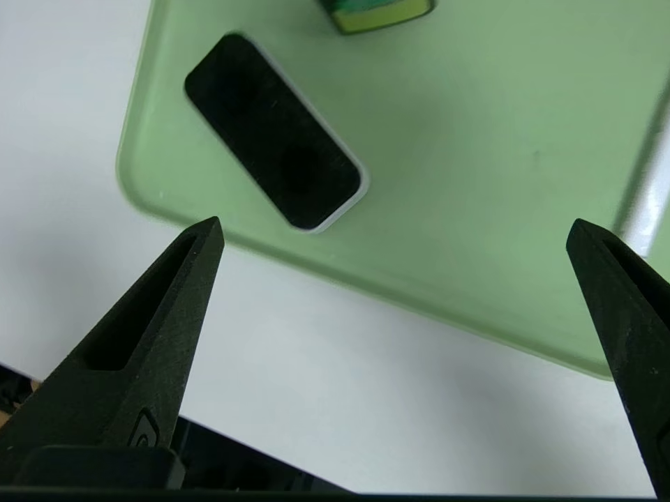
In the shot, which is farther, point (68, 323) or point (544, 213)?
point (68, 323)

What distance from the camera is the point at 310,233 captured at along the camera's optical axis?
12.11 inches

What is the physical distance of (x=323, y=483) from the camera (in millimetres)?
326

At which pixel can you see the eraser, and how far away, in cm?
[274, 132], 27.3 cm

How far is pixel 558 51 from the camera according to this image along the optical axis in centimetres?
26.0

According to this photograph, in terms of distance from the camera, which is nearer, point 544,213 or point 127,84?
point 544,213

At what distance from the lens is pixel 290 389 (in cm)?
32.3

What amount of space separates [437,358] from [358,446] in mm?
85

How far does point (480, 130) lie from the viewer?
275 millimetres

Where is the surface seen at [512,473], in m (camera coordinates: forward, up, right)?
(0.289, -0.146, 0.116)

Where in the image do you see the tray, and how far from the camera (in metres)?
[463, 174], 0.280 metres

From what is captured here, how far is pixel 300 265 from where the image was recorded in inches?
12.17

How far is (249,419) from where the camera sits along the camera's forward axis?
333 mm

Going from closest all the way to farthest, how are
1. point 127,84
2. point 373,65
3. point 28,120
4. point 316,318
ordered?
1. point 373,65
2. point 316,318
3. point 127,84
4. point 28,120

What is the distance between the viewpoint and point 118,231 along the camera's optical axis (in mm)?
348

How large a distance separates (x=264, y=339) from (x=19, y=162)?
241 mm

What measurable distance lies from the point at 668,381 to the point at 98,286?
371 millimetres

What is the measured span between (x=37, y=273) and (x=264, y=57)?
0.26 m

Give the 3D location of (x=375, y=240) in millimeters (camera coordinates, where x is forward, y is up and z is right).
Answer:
(297, 7, 27)
